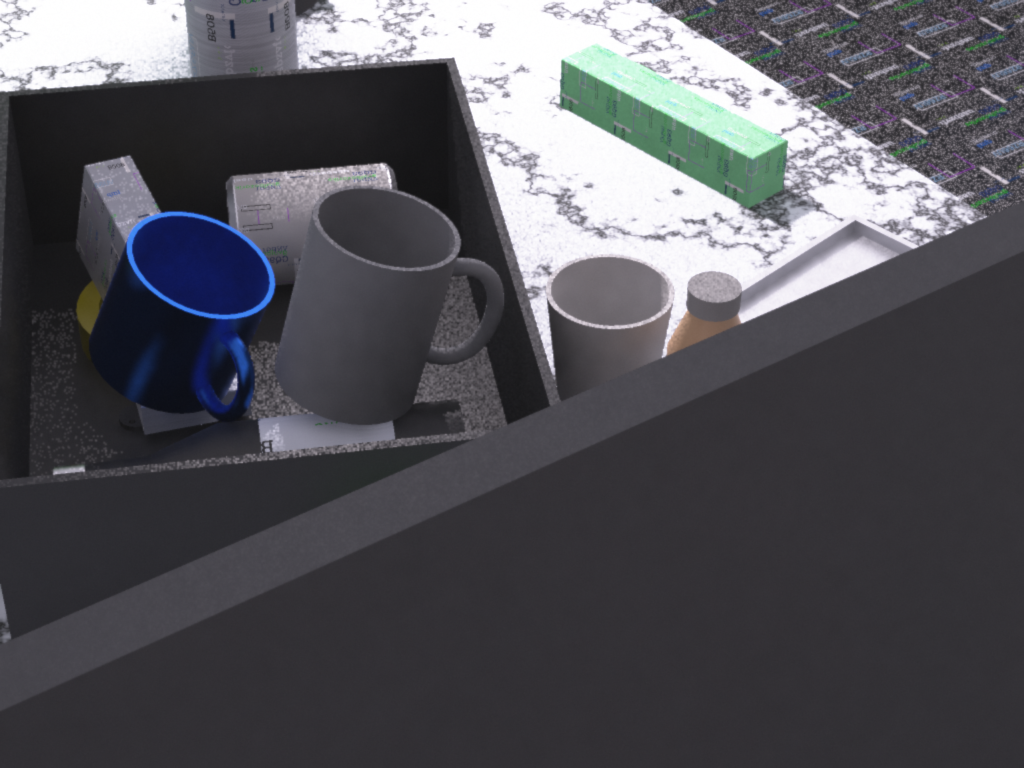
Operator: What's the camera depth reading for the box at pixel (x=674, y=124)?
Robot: 4.8 feet
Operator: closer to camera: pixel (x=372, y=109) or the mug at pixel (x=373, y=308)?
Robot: the mug at pixel (x=373, y=308)
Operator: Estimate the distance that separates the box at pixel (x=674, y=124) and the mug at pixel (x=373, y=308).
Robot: 1.5 feet
